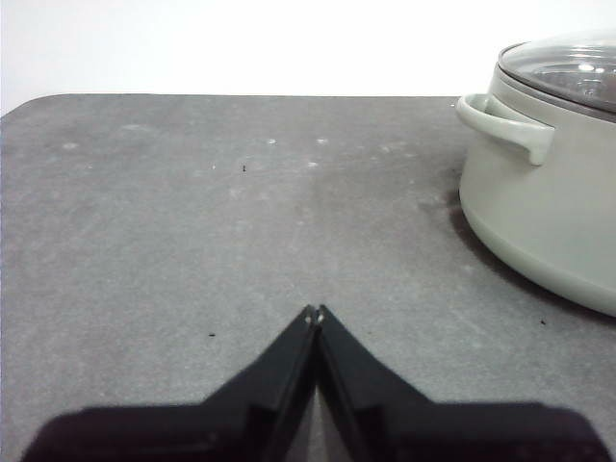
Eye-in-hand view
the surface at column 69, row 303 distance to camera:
11.7 inches
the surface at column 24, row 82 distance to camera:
26.9 inches
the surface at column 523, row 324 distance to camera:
11.5 inches
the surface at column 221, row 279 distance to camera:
12.7 inches
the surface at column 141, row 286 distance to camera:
12.3 inches
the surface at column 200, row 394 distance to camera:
9.5 inches
